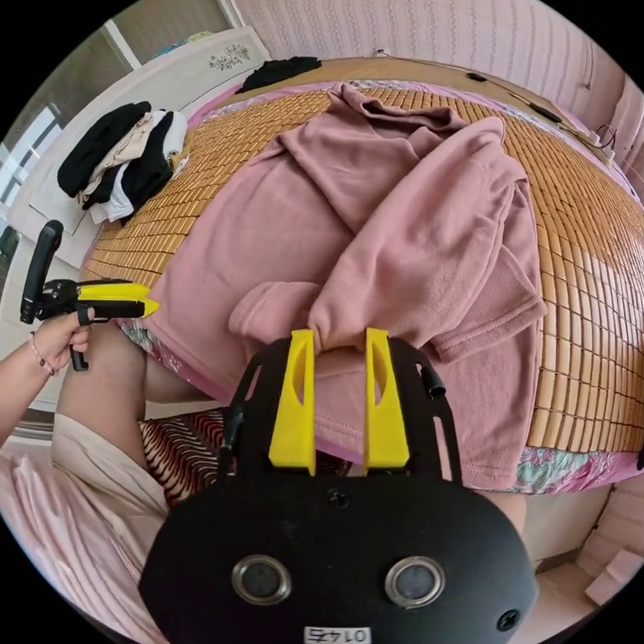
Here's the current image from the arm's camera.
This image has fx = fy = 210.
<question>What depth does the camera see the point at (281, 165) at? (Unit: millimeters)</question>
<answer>310 mm</answer>
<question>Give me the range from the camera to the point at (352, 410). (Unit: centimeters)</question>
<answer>18.3 cm</answer>
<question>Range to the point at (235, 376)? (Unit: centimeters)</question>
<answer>22.4 cm</answer>
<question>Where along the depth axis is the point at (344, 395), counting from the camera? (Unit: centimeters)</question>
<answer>18.8 cm</answer>
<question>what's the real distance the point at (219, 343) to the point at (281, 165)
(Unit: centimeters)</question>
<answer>30.0 cm</answer>
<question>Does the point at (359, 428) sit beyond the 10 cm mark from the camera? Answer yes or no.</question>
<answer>yes</answer>
